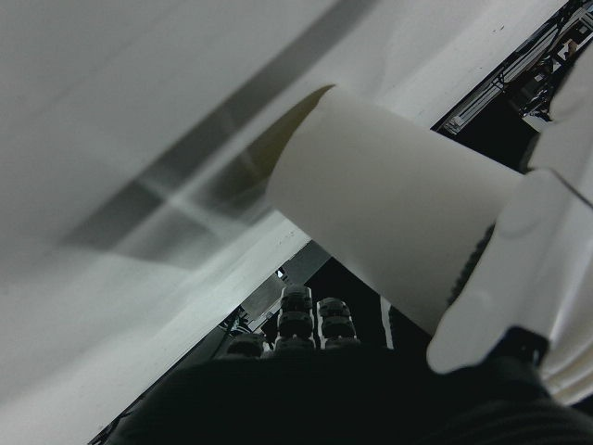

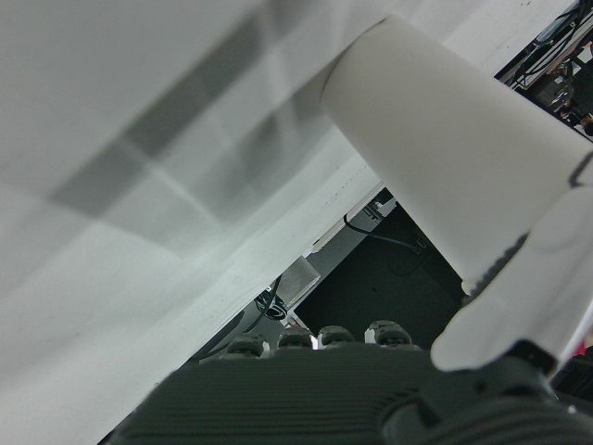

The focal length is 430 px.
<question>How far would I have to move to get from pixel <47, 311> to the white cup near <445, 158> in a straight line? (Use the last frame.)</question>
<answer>15.4 cm</answer>
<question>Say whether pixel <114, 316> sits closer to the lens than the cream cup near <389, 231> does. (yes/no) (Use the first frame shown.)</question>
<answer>no</answer>
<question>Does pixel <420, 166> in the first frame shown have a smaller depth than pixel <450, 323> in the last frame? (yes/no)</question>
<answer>no</answer>
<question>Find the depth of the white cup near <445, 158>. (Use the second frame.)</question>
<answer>14.5 cm</answer>
